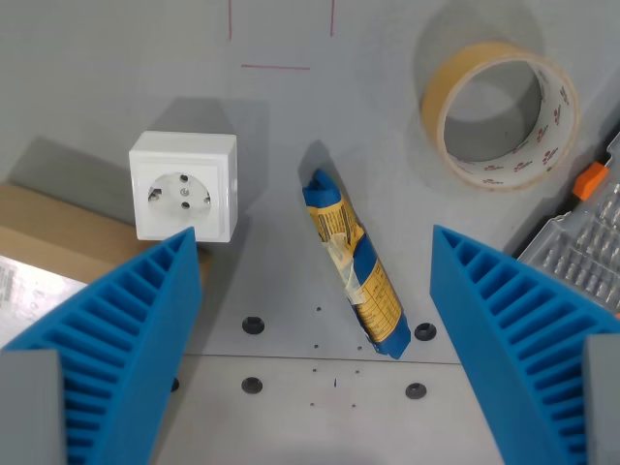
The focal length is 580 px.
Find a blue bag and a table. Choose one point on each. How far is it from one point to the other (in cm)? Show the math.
Blue bag: at (354, 263), depth ≈ 41.5 cm
Table: at (97, 77), depth ≈ 38.5 cm
Gap in the image plane ≈ 21.0 cm
Depth gap = 41.5 − 38.5 = 3.0 cm
Straight-line distance = √(gap in the image plane² + depth gap²) = √(21.0² + 3.0²) = 21.2 cm
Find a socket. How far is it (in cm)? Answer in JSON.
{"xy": [183, 186], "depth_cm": 38.7}
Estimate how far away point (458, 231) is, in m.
0.44
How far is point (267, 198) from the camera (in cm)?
42.4
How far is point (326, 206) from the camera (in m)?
0.39
